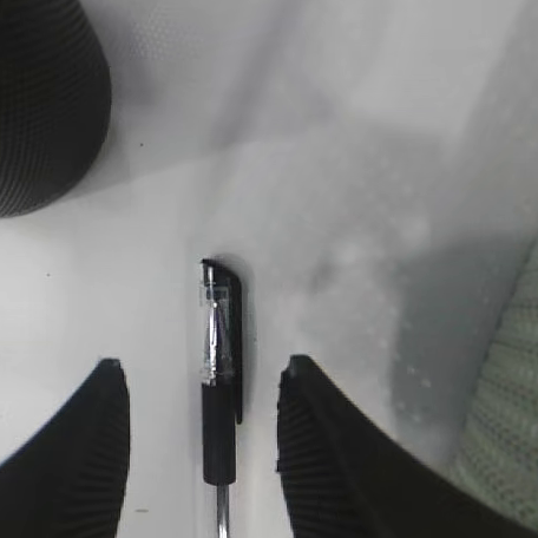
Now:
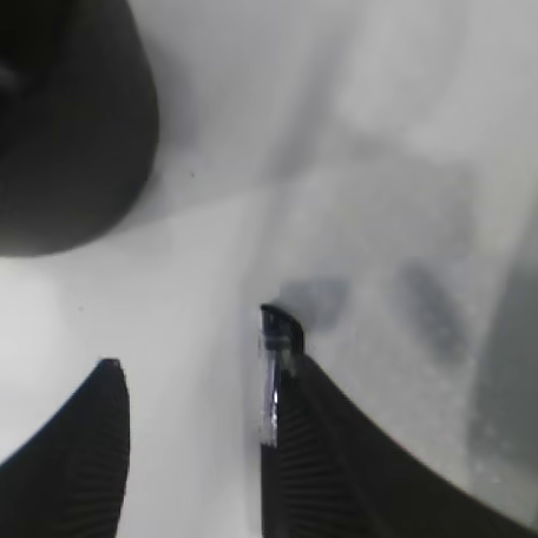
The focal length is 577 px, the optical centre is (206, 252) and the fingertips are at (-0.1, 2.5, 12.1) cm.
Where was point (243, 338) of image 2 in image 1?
[187, 287]
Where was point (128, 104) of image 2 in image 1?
[71, 70]
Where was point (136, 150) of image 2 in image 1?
[85, 115]
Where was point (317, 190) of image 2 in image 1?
[257, 157]
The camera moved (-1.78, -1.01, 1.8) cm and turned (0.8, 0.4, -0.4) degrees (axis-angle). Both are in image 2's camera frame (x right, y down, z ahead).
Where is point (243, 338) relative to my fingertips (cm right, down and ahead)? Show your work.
In image 1: (187, 287)
Lens distortion: small
With the camera's turn undone = (187, 287) rotated by (-0.8, -0.4, 0.4) degrees = (183, 295)
Parallax in x = 183 - 243 = -60 px
Pixels from centre = 183 - 206 = -23 px
Depth = (focal length * move right - pixels from centre * move ahead) / parallax = (577 * (-1.78) - (-23) * 1.8) / (-60) = (-1027.06 - (-41.4)) / (-60) = -985.66 / (-60) = 16.4 cm
Right of the camera = (x - centre x) * depth / focal length = (243 - 206) * 16.4 / 577 = 1.1 cm
Down from the camera = (y - centre y) * depth / focal length = (338 - 252) * 16.4 / 577 = 2.4 cm
Offset = (right, down, depth) - fingertips = (1.1, 2.4, 16.4) - (-0.1, 2.5, 12.1) = (1.2, -0.1, 4.3) cm
If I closed now, would that point be between the fingertips? no
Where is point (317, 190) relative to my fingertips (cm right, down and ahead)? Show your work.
In image 1: (257, 157)
Lens distortion: small
With the camera's turn undone = (257, 157) rotated by (-0.8, -0.4, 0.4) degrees = (253, 166)
Parallax in x = 253 - 317 = -64 px
Pixels from centre = 253 - 206 = 47 px
Depth = (focal length * move right - pixels from centre * move ahead) / parallax = (577 * (-1.78) - 47 * 1.8) / (-64) = (-1027.06 - 84.6) / (-64) = -1111.66 / (-64) = 17.4 cm
Right of the camera = (x - centre x) * depth / focal length = (317 - 206) * 17.4 / 577 = 3.3 cm
Down from the camera = (y - centre y) * depth / focal length = (190 - 252) * 17.4 / 577 = -1.9 cm
Offset = (right, down, depth) - fingertips = (3.3, -1.9, 17.4) - (-0.1, 2.5, 12.1) = (3.4, -4.4, 5.3) cm
If I closed now, would that point be between the fingertips? no
